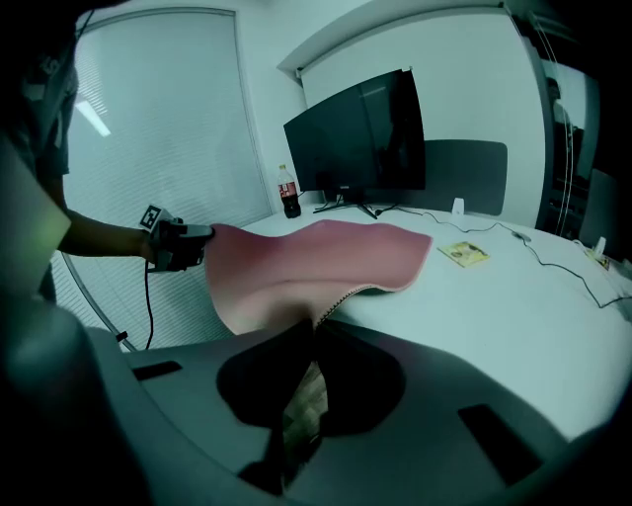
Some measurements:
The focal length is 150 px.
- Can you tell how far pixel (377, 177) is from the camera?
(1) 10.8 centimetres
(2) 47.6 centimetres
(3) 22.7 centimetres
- 2
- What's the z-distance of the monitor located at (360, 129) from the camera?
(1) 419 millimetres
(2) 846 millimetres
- 1
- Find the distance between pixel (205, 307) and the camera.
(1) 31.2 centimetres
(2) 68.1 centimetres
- 2
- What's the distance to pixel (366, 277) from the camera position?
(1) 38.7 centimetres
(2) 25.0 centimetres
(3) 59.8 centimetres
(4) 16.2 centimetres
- 2
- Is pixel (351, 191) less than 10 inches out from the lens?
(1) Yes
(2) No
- 2
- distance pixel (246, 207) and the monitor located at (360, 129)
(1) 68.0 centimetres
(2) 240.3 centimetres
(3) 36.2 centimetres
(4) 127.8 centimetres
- 1
